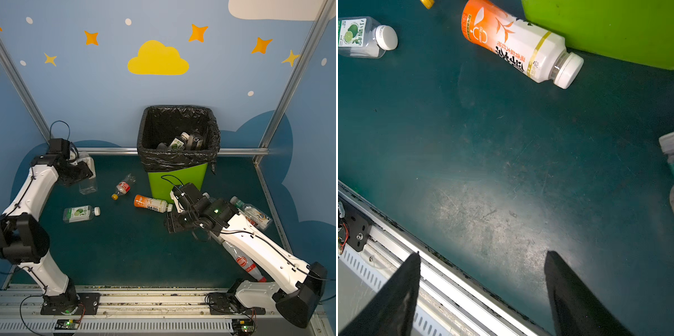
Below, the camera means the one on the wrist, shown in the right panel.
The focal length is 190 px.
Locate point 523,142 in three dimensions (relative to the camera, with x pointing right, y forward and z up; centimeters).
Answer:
(2.6, 30.5, 3.9)

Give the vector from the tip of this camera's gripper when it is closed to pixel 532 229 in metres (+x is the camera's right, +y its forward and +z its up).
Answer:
(0.054, 0.210, -0.043)

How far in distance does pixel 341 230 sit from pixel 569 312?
496 mm

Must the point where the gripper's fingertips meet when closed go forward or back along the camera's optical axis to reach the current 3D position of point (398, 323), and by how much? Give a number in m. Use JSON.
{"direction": "back", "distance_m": 0.022}

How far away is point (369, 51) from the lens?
344 mm

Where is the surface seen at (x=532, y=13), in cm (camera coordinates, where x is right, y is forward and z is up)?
(3.3, 24.5, 19.3)

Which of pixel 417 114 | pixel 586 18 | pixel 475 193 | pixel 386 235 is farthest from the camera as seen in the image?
pixel 386 235

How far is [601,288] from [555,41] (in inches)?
12.30

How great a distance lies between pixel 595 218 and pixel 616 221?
2.4 centimetres

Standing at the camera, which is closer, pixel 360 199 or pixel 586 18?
pixel 586 18

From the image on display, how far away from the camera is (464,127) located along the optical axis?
32.6cm

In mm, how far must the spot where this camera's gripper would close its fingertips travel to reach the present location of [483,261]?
252

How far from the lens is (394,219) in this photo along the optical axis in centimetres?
36.3

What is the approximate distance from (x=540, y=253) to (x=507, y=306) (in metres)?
0.10

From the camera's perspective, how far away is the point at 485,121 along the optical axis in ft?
1.04

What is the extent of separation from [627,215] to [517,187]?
14.8 centimetres

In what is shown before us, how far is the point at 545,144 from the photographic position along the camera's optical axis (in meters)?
0.30

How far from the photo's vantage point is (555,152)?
0.30 metres

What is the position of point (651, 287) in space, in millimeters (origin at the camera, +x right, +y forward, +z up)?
(179, 278, -140)

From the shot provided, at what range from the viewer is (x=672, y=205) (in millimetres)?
262

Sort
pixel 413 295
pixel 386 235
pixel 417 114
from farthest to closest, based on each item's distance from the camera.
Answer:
1. pixel 386 235
2. pixel 417 114
3. pixel 413 295

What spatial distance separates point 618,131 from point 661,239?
13.8 cm

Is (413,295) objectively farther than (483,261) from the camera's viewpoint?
No

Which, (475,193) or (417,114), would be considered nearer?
(475,193)

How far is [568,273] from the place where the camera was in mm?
83

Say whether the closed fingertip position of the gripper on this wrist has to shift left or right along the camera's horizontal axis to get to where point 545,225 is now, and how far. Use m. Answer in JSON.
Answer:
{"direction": "right", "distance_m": 0.072}

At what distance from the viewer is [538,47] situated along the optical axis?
24.1 cm
